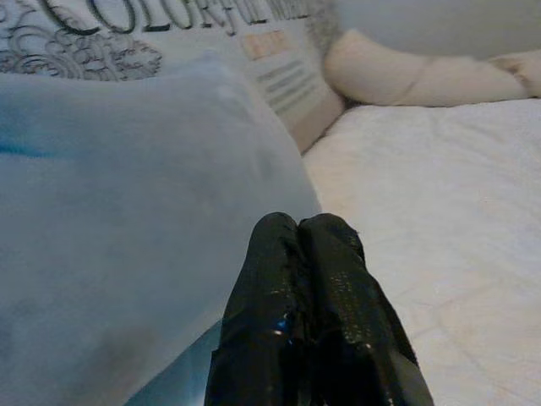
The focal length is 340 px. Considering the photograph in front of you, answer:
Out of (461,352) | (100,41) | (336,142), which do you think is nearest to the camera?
(461,352)

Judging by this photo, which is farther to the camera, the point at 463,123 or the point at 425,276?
the point at 463,123

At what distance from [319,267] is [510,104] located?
1.00 metres

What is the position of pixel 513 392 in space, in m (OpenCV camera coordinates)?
(0.181, 0.144, 0.256)

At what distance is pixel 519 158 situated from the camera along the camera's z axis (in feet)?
2.02

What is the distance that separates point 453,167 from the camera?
2.007ft

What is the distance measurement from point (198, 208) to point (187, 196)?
11 mm

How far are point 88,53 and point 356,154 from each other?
1.704 feet

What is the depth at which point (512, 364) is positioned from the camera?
0.903 feet

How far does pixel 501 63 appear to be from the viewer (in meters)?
0.93

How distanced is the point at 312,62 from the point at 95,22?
0.56 metres

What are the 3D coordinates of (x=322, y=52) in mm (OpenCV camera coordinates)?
(138, -388, 903)

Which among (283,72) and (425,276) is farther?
(283,72)

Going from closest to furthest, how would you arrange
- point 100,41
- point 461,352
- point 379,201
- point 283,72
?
point 461,352 < point 100,41 < point 379,201 < point 283,72

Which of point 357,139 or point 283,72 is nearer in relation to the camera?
point 283,72

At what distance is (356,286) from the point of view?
0.07 metres

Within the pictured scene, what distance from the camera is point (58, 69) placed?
12.11 inches

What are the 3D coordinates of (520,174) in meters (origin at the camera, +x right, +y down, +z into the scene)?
(0.412, -0.041, 0.564)

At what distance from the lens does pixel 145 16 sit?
15.71 inches

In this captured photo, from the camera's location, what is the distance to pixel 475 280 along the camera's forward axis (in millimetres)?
362

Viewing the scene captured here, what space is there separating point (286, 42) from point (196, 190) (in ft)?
1.88

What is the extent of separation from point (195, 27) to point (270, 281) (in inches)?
19.00

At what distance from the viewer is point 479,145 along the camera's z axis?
68.0 centimetres
